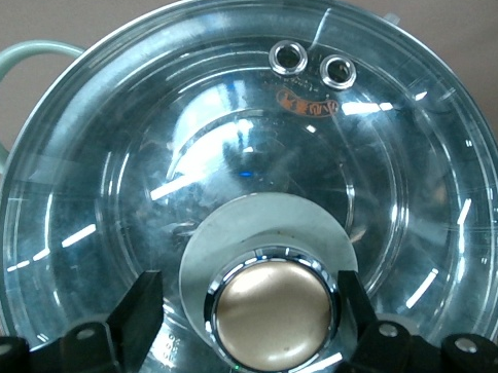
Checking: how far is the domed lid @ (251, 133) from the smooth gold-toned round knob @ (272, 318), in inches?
3.6
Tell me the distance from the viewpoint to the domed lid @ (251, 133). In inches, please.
7.7
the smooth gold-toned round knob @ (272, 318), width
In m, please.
0.037
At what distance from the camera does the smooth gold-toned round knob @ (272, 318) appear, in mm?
128
